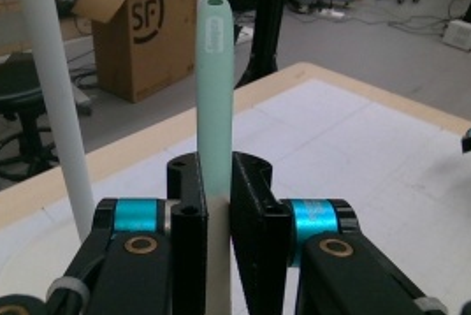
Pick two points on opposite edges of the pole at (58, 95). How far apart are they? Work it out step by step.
True size ~ 1.8 cm
Endpoints: (45, 99), (72, 93)
Size in pixels = sqrt((72 - 45)**2 + (99 - 93)**2) = 28 px
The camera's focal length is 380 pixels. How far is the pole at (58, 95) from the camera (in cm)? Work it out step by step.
Depth = focal length * true size / size in pixels = 380 * 1.8 / 28 = 24.4 cm
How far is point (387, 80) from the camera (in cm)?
239.1
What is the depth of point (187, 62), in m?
2.244
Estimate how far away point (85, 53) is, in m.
2.602
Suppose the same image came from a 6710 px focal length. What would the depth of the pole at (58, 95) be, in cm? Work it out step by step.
Depth = focal length * true size / size in pixels = 6710 * 1.8 / 28 = 431.4 cm
